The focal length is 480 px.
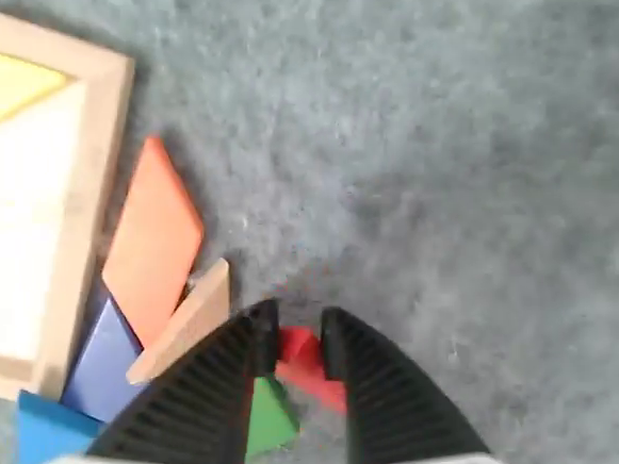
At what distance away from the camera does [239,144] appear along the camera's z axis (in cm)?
15.3

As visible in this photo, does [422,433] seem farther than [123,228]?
No

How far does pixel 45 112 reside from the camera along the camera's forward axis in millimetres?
143

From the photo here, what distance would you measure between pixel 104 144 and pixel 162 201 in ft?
0.075

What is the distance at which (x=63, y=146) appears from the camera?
14.6cm

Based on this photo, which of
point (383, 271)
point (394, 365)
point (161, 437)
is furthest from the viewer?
point (383, 271)

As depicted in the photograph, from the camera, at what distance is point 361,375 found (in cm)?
10.2

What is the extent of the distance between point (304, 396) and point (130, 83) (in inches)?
4.82

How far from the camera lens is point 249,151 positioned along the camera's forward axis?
0.154 meters

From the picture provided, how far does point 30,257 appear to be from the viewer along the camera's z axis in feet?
0.516

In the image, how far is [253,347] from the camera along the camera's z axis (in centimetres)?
10.9

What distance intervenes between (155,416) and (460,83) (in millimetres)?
125

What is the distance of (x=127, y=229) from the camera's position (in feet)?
0.498

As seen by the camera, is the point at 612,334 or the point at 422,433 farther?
the point at 612,334

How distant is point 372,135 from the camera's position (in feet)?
0.504

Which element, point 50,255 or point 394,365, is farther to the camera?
point 50,255

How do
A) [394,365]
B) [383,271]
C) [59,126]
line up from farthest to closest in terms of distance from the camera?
1. [383,271]
2. [59,126]
3. [394,365]

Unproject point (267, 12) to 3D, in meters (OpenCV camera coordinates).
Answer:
(-0.012, -0.064, 0.142)

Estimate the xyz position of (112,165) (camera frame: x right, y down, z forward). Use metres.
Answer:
(-0.060, -0.020, 0.149)

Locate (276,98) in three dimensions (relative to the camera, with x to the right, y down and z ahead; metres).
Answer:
(-0.010, -0.041, 0.149)

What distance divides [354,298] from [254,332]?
6.5cm

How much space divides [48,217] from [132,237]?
2.7cm

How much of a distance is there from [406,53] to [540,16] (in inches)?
1.62
